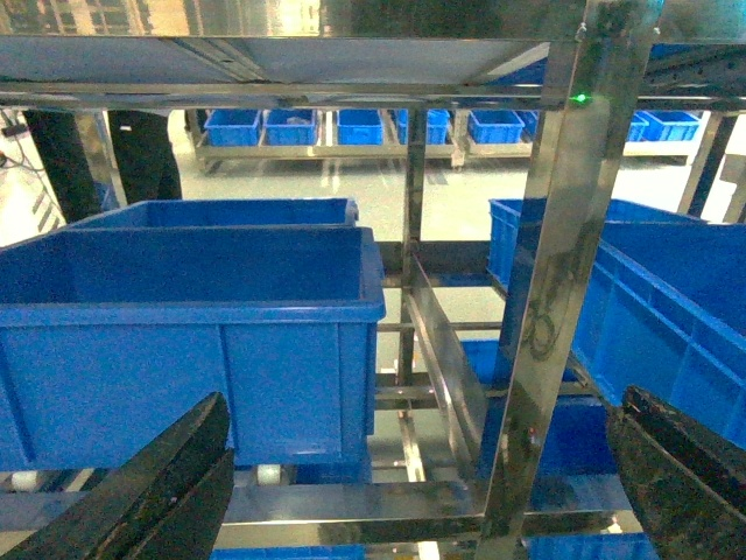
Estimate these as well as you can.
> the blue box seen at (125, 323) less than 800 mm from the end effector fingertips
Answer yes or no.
Yes.
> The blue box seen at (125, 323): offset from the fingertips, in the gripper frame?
219 mm to the left, 146 mm down, 243 mm forward.
